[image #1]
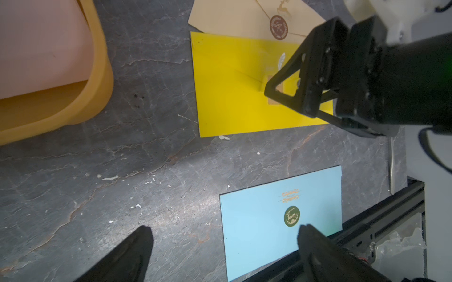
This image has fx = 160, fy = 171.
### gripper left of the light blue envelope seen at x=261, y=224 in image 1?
Yep

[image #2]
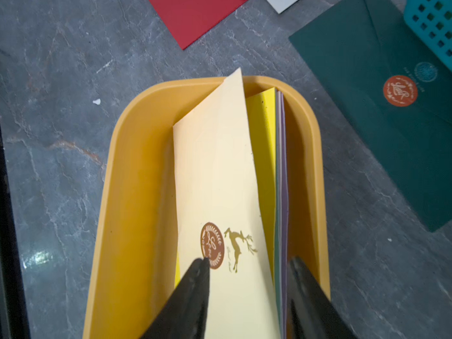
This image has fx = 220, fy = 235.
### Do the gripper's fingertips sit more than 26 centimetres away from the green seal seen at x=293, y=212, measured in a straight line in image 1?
Nope

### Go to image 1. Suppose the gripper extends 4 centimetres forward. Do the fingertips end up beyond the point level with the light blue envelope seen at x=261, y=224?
Nope

